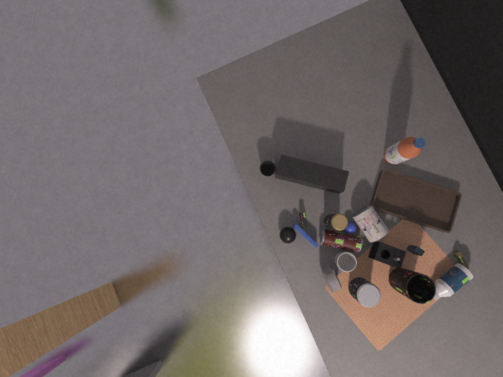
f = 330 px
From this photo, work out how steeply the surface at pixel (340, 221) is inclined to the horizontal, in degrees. About 0 degrees
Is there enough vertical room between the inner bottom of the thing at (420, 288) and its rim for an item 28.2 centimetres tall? No
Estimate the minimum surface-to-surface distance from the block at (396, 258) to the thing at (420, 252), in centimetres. About 2.6 centimetres
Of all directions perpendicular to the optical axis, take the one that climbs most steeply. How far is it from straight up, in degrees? About 85 degrees
